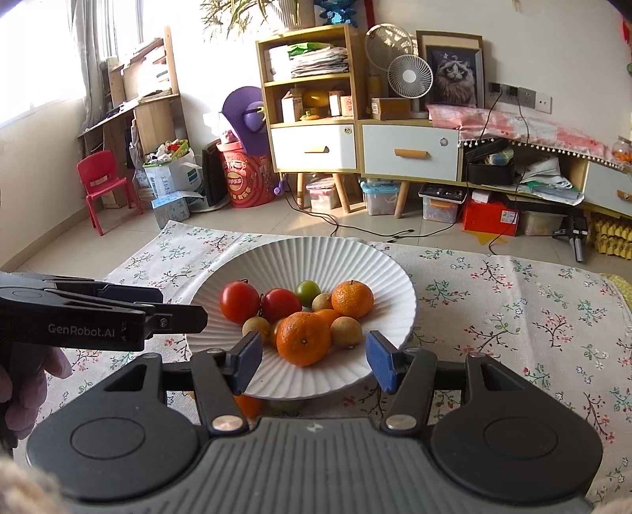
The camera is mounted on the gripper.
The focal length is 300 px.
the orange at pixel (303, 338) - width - 4.0 centimeters
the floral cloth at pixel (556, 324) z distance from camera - 22.7 centimeters
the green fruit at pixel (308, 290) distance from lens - 28.8 centimeters
